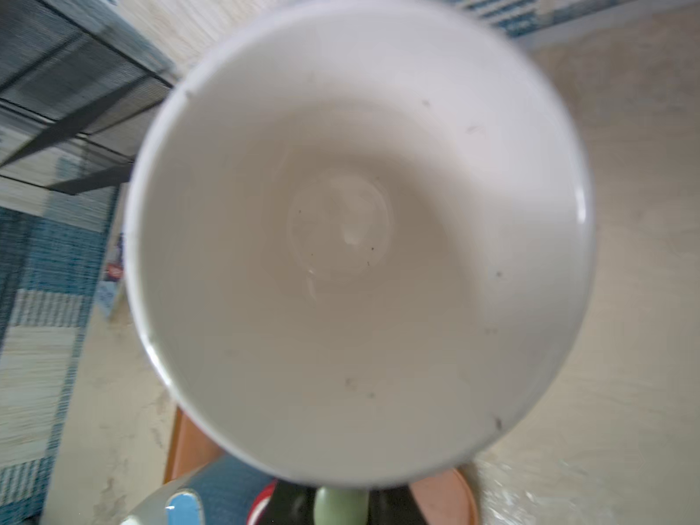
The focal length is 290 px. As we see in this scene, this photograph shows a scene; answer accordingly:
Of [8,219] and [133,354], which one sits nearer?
[133,354]

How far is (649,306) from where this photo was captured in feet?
0.692

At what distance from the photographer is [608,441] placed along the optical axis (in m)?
0.208

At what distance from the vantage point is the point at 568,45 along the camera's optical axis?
26.6cm

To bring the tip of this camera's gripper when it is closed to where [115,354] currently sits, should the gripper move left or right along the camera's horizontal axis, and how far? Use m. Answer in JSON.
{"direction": "left", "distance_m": 0.430}

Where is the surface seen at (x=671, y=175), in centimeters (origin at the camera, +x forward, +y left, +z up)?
(21.8, -22.9, 5.9)

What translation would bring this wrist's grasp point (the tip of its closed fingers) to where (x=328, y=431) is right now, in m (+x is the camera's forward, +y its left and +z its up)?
(-0.026, 0.000, 0.013)

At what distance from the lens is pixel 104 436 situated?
49.8 cm

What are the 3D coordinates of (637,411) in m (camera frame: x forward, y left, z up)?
(0.204, -0.190, -0.092)

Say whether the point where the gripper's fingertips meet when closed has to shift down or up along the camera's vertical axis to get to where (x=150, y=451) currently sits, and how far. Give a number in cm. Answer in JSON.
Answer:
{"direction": "down", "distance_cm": 21.5}

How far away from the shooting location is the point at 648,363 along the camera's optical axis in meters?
0.206

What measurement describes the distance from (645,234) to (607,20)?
183 millimetres

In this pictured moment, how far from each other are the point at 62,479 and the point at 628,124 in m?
0.948

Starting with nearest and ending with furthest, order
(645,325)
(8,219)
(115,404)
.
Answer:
1. (645,325)
2. (115,404)
3. (8,219)

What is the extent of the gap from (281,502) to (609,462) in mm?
250

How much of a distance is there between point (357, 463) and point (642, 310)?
0.250 meters

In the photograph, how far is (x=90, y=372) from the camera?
1.846 ft

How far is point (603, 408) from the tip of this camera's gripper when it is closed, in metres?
0.219

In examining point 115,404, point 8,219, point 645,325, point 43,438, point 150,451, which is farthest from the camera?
point 43,438

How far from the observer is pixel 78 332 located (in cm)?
64.5

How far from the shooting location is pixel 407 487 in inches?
2.55

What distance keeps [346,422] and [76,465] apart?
0.745 metres

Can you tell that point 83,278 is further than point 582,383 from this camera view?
Yes

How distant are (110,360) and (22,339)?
21.8cm

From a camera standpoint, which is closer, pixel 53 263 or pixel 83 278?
pixel 53 263

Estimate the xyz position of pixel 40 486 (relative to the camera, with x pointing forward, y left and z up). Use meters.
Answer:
(0.600, 0.651, -0.441)

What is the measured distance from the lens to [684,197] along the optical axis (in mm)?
213
